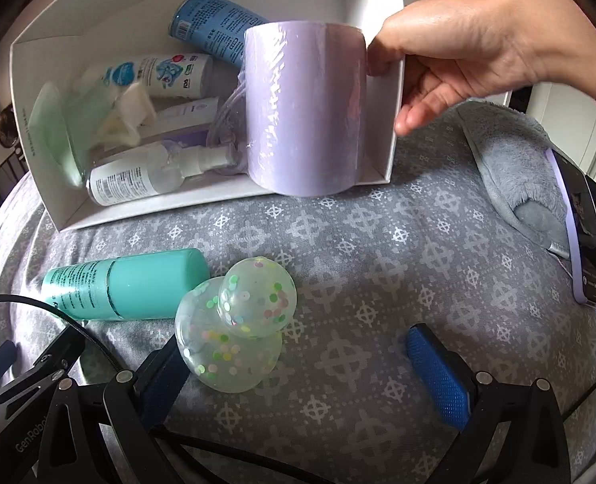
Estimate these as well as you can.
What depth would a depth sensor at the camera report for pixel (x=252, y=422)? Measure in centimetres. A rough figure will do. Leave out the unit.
8

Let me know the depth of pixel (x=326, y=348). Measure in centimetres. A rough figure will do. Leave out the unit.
10

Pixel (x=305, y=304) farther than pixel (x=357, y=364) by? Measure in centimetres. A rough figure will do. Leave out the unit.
2

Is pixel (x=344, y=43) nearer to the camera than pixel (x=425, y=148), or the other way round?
pixel (x=344, y=43)

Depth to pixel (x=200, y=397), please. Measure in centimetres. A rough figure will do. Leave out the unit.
9

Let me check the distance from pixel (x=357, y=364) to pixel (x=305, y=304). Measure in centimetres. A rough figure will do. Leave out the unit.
4

